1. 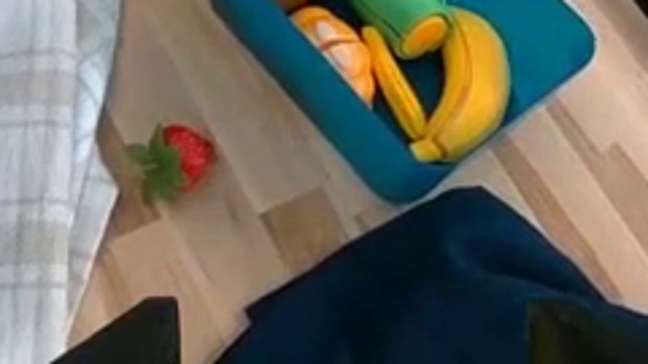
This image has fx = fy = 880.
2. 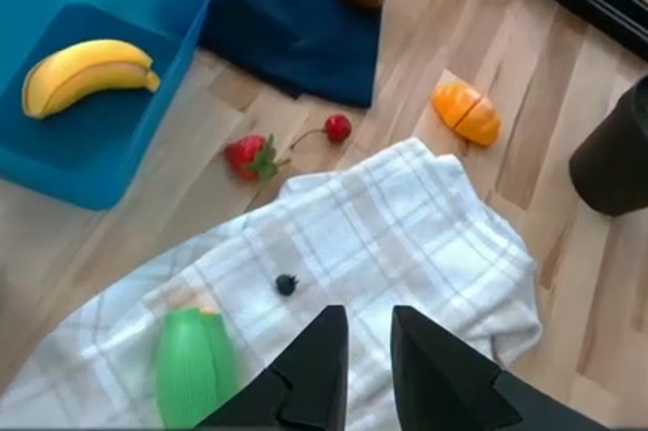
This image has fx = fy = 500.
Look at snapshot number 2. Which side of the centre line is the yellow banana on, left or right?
left
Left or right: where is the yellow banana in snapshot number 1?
right
